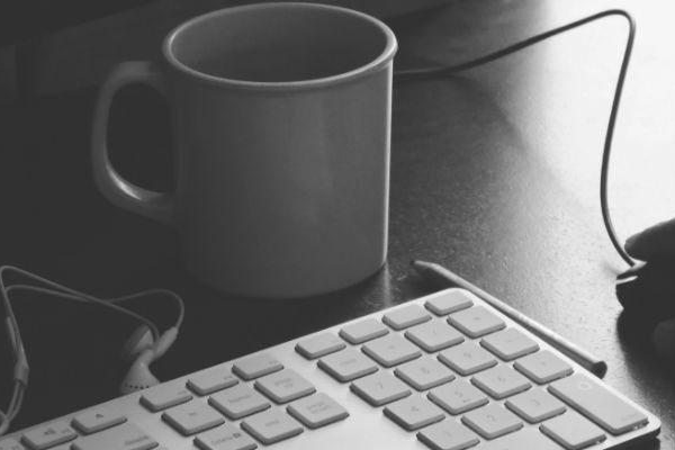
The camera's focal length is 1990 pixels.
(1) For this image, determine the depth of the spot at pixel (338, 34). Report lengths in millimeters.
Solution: Looks like 710 mm.
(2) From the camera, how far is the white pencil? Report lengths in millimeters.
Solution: It's 682 mm away.
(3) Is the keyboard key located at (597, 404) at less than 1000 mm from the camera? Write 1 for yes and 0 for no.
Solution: 1
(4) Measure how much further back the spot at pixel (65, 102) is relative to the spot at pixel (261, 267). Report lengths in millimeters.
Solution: 168 mm farther.
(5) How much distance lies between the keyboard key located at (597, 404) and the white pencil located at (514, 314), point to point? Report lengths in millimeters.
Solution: About 65 mm, straight-line.
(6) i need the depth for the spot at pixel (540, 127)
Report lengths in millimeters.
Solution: Depth: 841 mm.
